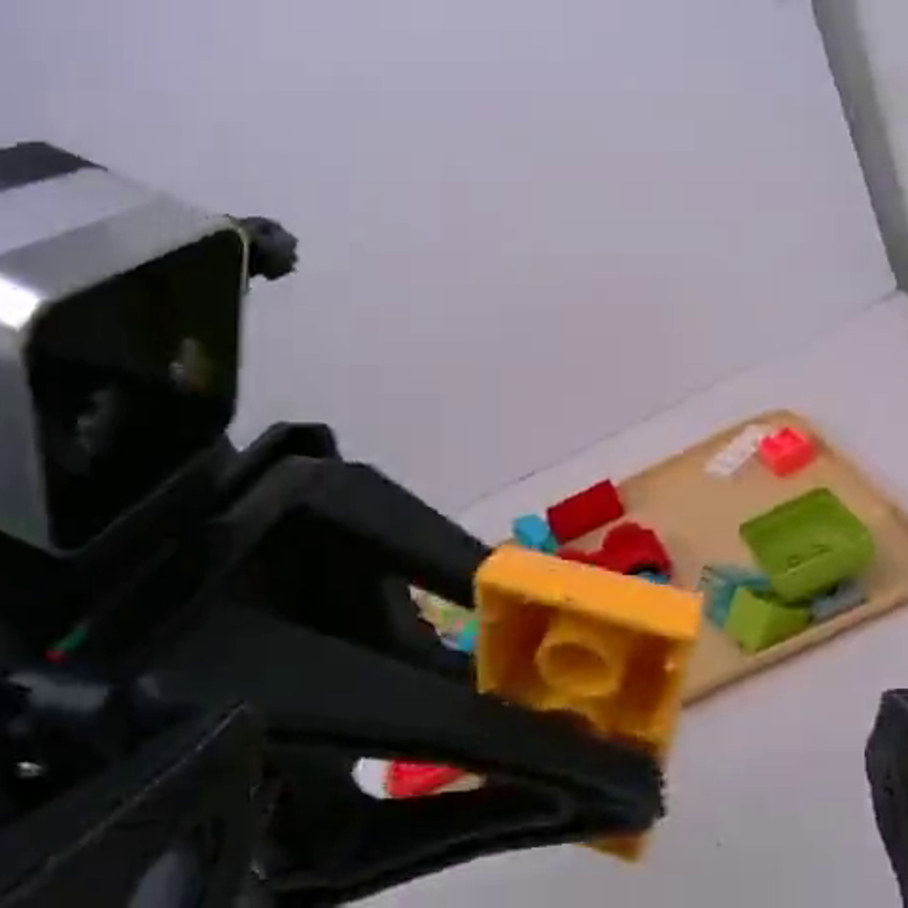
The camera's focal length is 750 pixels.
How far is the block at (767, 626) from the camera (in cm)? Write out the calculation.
True size ≈ 3.8 cm
Edge pixels: (729, 614), (792, 635)
Size in pixels = sqrt((792 - 729)^2 + (635 - 614)^2) = 66 px
Depth = focal length * true size / size in pixels = 750 * 3.8 / 66 = 43.2 cm
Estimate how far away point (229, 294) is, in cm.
12.0
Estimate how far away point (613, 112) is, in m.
0.666
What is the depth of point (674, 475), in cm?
65.7
